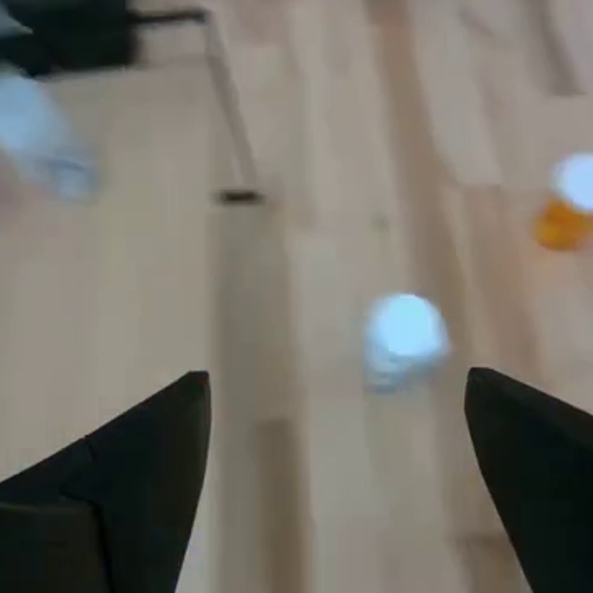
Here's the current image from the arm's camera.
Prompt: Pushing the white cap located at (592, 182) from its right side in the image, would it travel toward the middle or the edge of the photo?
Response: The middle.

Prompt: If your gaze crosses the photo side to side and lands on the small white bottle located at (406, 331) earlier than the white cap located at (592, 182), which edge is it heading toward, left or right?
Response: Right.

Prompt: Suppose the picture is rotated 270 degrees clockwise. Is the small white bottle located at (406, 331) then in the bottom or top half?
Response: Top.

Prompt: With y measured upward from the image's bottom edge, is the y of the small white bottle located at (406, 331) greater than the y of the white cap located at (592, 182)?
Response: No.

